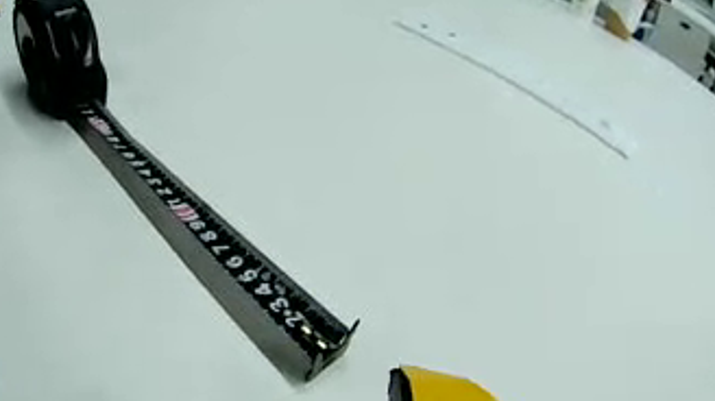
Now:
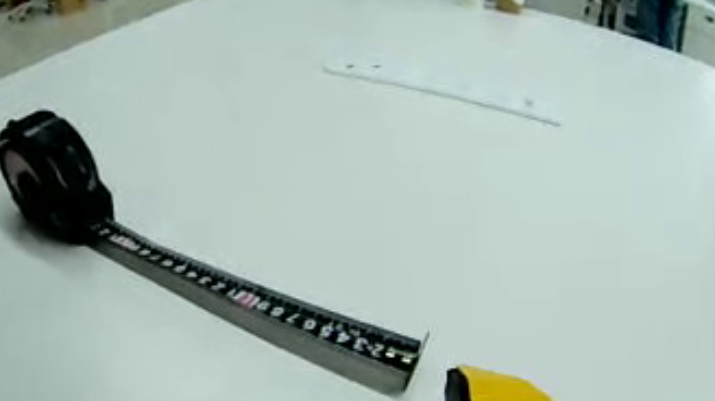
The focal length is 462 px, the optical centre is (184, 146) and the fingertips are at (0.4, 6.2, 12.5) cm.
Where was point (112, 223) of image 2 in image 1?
[100, 105]
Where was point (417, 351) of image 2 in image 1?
[340, 339]
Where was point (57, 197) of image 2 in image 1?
[49, 65]
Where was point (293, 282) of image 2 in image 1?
[244, 214]
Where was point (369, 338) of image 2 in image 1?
[291, 302]
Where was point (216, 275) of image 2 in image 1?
[169, 180]
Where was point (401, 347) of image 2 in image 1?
[322, 326]
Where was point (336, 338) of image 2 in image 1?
[255, 288]
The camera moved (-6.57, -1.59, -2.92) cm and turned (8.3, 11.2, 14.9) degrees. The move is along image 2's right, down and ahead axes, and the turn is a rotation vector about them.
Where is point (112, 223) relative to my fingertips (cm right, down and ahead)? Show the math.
Match in image 1: (100, 105)
Lens distortion: small
With the camera's turn undone = (100, 105) rotated by (-8.3, -11.2, -14.9) degrees = (3, 208)
Shift in x = 3 - 112 = -109 px
Pixels from centre = 3 - 184 = -181 px
Depth = (focal length · move right - pixels from centre · move ahead) / shift = (462 · (-6.57) - (-181) · (-2.92)) / (-109) = (-3035.34 - 528.52) / (-109) = -3563.86 / (-109) = 32.7 cm
Right of the camera ≈ -5.2 cm
Down from the camera ≈ 5.6 cm
From the fingertips = (right, down, depth) - fingertips = (-5.2, 5.6, 32.7) - (0.4, 6.2, 12.5) = (-5.6, -0.6, 20.2) cm
Between the fingers? no
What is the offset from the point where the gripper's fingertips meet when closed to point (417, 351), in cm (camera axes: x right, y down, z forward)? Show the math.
Match in image 1: (340, 339)
Lens distortion: too large to triangulate
Depth by eye ≈ 19.1 cm
Right of the camera ≈ 11.5 cm
Down from the camera ≈ 10.1 cm
From the fingertips = (right, down, depth) - fingertips = (11.5, 10.1, 19.1) - (0.4, 6.2, 12.5) = (11.1, 3.9, 6.6) cm
Between the fingers? no
